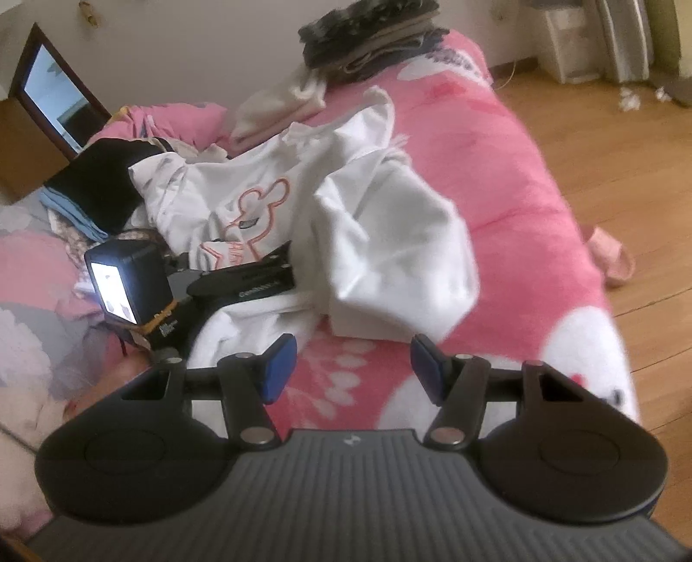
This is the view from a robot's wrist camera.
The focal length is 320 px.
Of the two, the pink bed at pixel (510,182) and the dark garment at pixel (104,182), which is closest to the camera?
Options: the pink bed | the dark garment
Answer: the pink bed
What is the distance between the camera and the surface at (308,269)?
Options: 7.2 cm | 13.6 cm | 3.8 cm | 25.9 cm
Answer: 25.9 cm
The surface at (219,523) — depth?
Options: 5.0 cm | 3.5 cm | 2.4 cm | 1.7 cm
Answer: 3.5 cm
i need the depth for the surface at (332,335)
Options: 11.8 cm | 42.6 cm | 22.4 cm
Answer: 22.4 cm
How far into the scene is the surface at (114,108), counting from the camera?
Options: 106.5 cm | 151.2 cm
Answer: 151.2 cm
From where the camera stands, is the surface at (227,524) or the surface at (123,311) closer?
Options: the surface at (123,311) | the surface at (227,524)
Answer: the surface at (227,524)
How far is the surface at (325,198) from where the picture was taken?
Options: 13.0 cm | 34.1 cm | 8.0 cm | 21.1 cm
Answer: 21.1 cm
